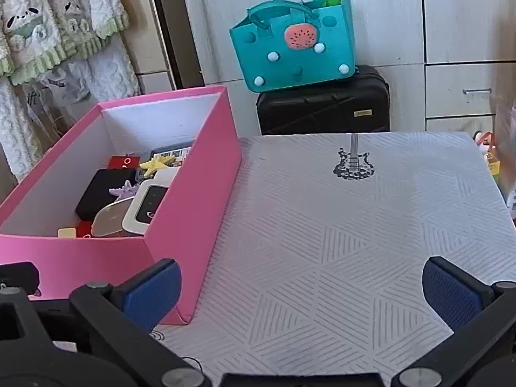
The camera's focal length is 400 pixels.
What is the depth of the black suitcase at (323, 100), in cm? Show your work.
Actual size ≈ 36.0 cm
Endpoints: (256, 103), (389, 98)
Size in the image = sqrt((389 - 256)^2 + (103 - 98)^2) = 133 px
Depth = focal length * actual size / size in the image = 400 * 36.0 / 133 = 108.3 cm
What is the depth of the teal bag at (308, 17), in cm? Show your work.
Actual size ≈ 31.5 cm
Endpoints: (230, 29), (351, 11)
Size in the image = sqrt((351 - 230)^2 + (29 - 11)^2) = 122 px
Depth = focal length * actual size / size in the image = 400 * 31.5 / 122 = 103.3 cm
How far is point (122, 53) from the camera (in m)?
1.305
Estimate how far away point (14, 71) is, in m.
0.901
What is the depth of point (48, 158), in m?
0.423
